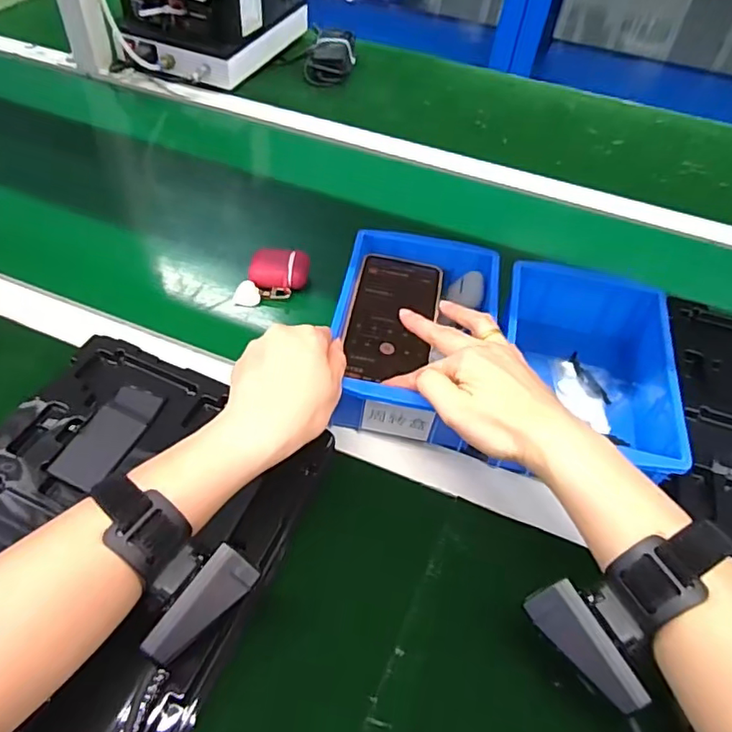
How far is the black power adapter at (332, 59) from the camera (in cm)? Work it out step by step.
Endpoints: (329, 31), (329, 86)
Real span ≈ 8.6 cm
Span in pixels = 86 - 31 = 55 px
Focal length ≈ 560 px
Depth = focal length * real span / span in pixels = 560 * 8.6 / 55 = 87.6 cm
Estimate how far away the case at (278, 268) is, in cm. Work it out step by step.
Endpoints: (247, 271), (309, 271)
Real span ≈ 6.2 cm
Span in pixels = 309 - 247 = 62 px
Depth = focal length * real span / span in pixels = 560 * 6.2 / 62 = 56.0 cm
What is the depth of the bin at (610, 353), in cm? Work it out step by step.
Endpoints: (511, 278), (691, 448)
Real span ≈ 21.3 cm
Span in pixels = sqrt((691 - 511)^2 + (448 - 278)^2) = 248 px
Depth = focal length * real span / span in pixels = 560 * 21.3 / 248 = 48.1 cm
